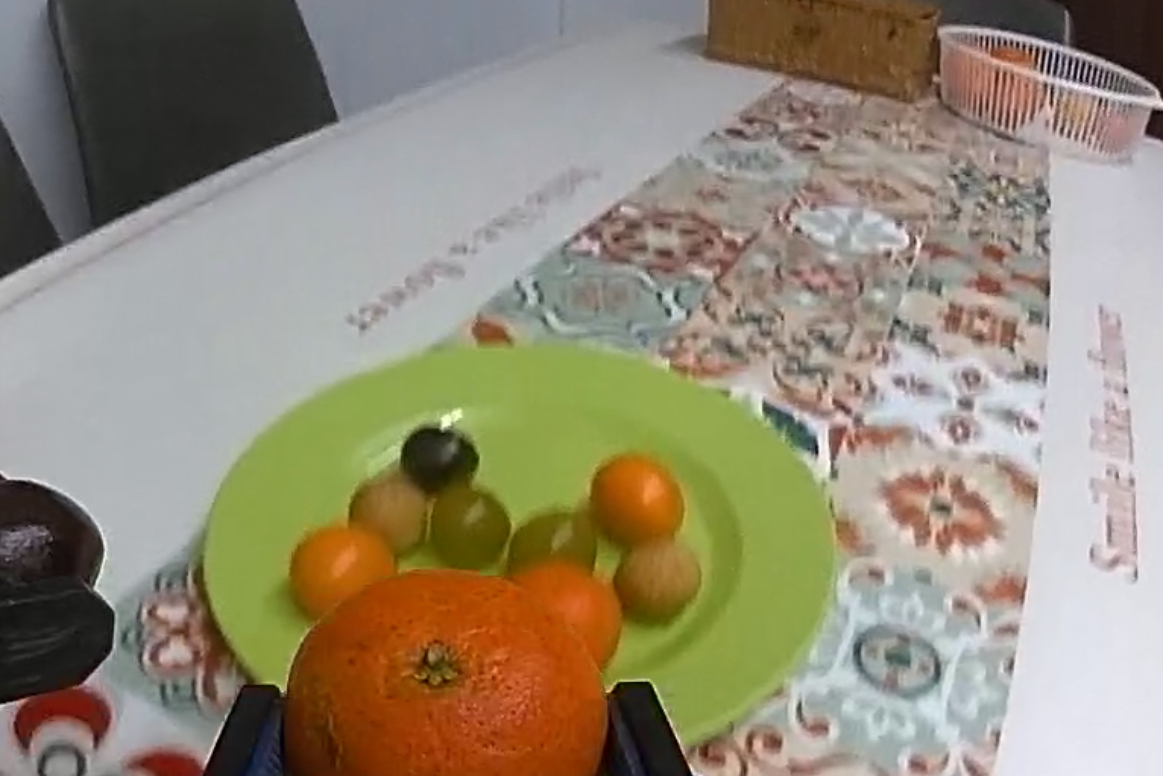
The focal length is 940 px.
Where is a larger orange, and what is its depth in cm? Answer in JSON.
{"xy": [444, 708], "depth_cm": 9.6}
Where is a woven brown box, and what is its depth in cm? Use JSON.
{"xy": [873, 43], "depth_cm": 84.1}
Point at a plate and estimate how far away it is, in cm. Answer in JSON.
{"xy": [545, 413], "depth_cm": 38.5}
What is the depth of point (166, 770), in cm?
26.2
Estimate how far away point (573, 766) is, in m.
0.10
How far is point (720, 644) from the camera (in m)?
0.28
